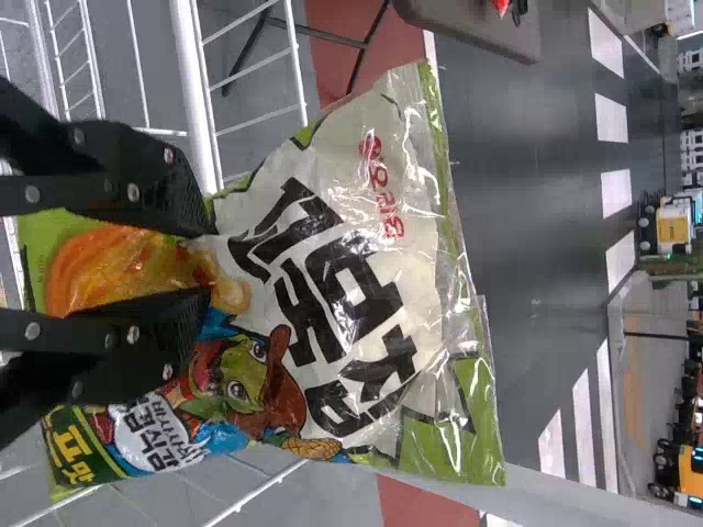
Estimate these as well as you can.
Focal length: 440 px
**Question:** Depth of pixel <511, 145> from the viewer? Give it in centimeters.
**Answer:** 319.1 cm, roughly.

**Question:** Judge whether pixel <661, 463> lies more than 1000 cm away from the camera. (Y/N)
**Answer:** N.

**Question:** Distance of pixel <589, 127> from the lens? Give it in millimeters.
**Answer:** The camera is 4721 mm from pixel <589, 127>.

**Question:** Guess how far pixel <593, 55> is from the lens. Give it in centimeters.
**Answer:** It's 498.3 cm away.

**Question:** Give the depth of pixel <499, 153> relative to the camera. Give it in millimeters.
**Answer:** Pixel <499, 153> sits about 3023 mm away.

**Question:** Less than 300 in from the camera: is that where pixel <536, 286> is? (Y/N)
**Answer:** Y.

